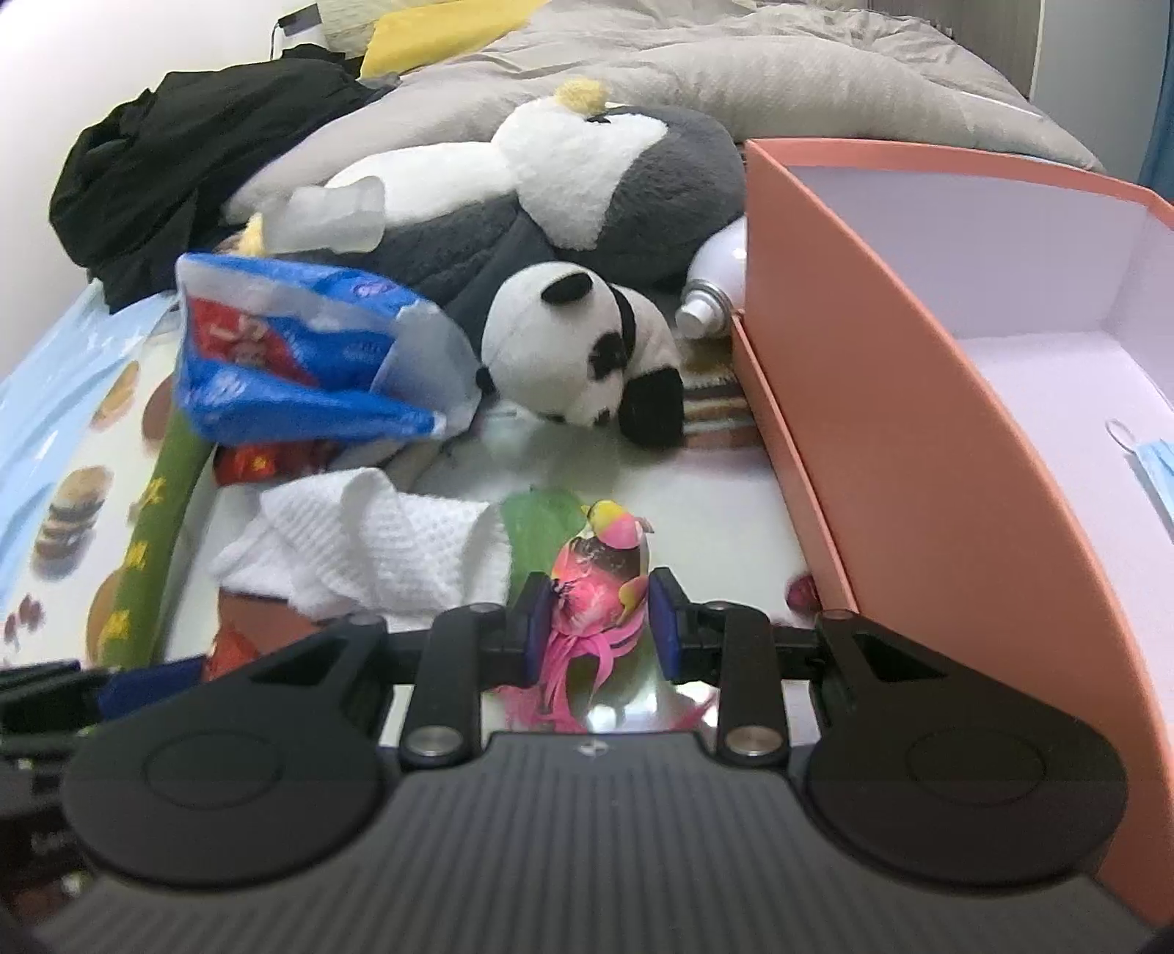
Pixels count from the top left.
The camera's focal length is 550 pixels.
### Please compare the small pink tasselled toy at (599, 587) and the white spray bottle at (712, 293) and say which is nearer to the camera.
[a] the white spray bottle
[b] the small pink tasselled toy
b

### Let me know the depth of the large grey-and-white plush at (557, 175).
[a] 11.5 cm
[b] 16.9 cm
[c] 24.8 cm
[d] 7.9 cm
c

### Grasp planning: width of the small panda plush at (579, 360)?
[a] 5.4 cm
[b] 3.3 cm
a

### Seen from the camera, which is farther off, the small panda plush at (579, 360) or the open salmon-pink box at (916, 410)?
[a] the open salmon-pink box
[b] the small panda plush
b

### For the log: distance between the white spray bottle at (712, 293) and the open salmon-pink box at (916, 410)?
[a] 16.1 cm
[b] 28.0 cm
a

